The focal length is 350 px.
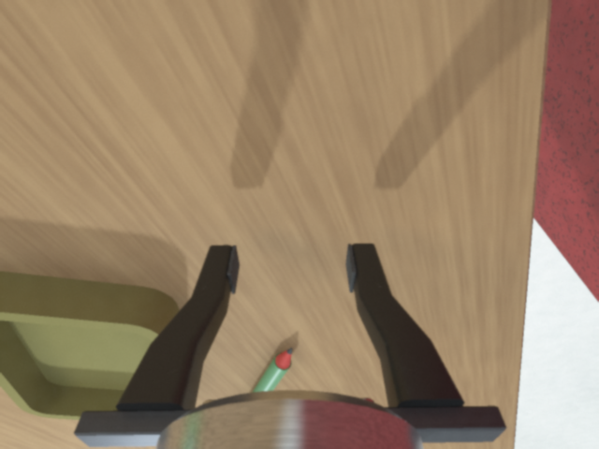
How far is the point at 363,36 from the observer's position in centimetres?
10.3

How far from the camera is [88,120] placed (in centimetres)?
12.0

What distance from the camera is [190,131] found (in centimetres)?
12.3

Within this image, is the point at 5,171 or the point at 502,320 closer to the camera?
the point at 5,171

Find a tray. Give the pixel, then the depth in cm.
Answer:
(71,354), 22.1 cm

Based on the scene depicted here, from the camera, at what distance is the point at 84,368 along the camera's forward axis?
23.2cm

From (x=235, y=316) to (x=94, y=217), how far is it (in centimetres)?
9.0

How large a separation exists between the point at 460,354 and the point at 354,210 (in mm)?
146

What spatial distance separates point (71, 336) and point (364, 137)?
7.96 inches

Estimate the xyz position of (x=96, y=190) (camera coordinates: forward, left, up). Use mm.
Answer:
(140, 81, 14)

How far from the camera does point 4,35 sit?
0.10m

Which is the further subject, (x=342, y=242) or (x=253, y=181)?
(x=342, y=242)

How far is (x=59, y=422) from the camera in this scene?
1.000 feet

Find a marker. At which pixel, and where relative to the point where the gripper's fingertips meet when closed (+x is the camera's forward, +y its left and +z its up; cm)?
(275, 371), offset (7.8, 1.2, -8.0)

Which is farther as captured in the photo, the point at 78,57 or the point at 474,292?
the point at 474,292

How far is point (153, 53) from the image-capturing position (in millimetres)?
106

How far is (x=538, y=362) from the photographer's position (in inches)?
76.98

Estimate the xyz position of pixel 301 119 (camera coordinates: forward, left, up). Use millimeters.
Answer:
(120, -1, 36)

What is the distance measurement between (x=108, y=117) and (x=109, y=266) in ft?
0.26
